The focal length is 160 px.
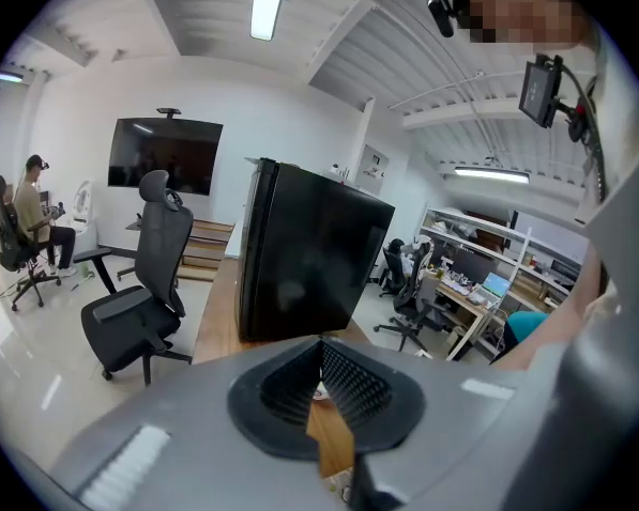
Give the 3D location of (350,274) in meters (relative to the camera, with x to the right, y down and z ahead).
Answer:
(0.090, 0.054, 0.458)

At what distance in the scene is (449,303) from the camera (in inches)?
100.04

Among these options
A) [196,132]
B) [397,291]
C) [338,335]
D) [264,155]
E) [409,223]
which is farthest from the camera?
[409,223]

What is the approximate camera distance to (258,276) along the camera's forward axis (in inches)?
13.65

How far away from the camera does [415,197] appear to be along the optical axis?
107.20 inches

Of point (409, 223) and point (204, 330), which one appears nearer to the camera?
point (204, 330)

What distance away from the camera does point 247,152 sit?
5.077ft

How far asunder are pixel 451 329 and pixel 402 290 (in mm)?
1461

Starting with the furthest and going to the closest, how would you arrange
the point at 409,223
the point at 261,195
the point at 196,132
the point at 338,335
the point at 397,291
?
the point at 409,223
the point at 397,291
the point at 196,132
the point at 338,335
the point at 261,195

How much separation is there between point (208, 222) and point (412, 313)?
2.40 meters

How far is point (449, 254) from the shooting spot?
3.09 m

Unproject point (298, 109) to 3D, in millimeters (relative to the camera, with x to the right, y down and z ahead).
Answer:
(-244, -1769, 1553)

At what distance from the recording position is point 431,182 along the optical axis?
2.79 metres

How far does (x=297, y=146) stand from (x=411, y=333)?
2.54 meters

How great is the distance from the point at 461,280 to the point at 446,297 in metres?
0.97

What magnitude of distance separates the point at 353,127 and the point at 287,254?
2394 mm

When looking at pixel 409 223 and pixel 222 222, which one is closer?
pixel 222 222

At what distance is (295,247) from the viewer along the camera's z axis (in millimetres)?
357

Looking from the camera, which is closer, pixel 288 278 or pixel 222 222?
pixel 288 278

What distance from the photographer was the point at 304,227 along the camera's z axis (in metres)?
0.35

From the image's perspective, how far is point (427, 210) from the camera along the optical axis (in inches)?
114.17

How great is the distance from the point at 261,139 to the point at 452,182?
3.92 metres

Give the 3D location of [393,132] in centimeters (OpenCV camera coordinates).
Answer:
(107.4, -179.1, 190.0)
